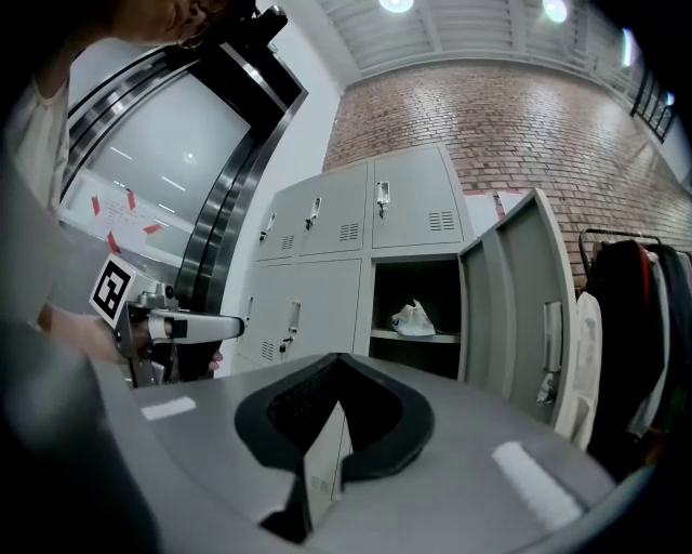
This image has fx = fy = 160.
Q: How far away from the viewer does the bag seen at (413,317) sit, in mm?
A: Roughly 408 mm.
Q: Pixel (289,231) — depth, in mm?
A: Roughly 688 mm.
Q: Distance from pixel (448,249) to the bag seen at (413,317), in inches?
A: Roughly 8.1 in.
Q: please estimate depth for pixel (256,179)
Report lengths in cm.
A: Roughly 76.9 cm.
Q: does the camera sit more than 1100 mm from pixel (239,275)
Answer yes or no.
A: No.
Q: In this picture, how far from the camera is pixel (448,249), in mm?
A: Roughly 392 mm.
